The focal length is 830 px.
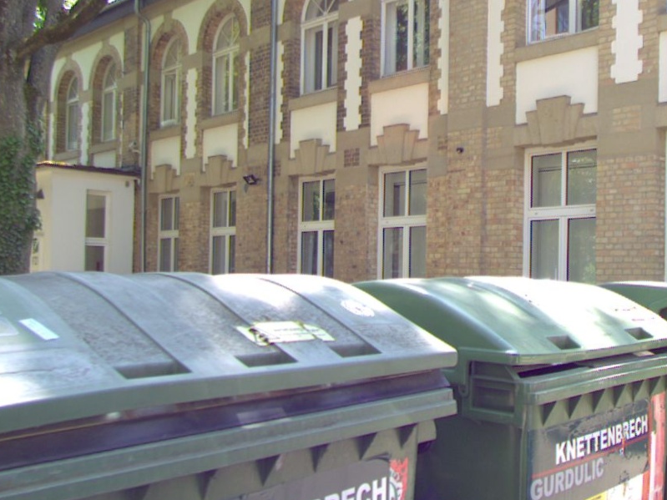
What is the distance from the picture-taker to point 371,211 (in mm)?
13741

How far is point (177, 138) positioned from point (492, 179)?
28.3 feet

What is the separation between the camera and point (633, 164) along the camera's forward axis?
10226mm

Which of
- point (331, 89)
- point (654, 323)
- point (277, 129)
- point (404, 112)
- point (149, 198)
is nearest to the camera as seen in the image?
point (654, 323)

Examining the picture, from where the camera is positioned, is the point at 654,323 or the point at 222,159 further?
the point at 222,159

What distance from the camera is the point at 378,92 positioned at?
13631mm

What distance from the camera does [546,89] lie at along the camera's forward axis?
36.9 ft

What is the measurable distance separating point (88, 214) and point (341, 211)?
31.1ft

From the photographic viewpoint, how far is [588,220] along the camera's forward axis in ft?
37.7

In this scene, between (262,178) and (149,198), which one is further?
(149,198)

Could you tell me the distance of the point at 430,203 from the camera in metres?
12.6

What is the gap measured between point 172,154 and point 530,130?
933 centimetres

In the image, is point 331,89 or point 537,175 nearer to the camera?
point 537,175

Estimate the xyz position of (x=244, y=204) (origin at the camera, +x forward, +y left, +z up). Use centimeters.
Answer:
(1621, 173, 86)

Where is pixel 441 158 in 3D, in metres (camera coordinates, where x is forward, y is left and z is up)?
(12.49, -1.63, 1.33)

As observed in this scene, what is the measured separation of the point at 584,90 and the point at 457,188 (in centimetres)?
229

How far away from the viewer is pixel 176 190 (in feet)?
60.5

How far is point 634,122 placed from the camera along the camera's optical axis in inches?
403

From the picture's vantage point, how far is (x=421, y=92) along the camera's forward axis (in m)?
12.9

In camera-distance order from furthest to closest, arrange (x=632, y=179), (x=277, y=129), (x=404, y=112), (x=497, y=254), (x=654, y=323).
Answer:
1. (x=277, y=129)
2. (x=404, y=112)
3. (x=497, y=254)
4. (x=632, y=179)
5. (x=654, y=323)

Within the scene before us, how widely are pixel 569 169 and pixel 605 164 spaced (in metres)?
1.02

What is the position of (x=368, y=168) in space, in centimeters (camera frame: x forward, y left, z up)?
(1370, -58, 129)

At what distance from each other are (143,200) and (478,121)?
9.54 metres
